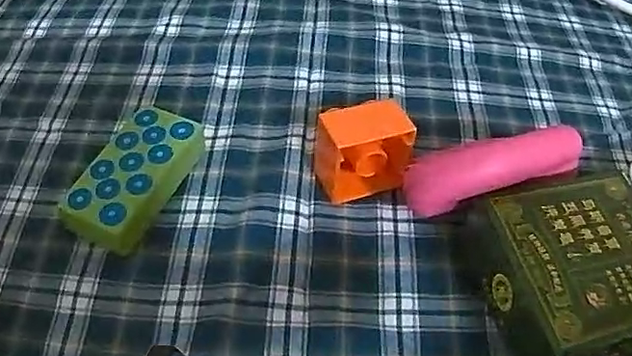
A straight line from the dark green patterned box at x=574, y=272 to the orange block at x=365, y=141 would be 8.5 centimetres long.
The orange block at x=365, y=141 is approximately 3.7 centimetres in width.
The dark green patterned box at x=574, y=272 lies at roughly 18.2 centimetres from the camera.
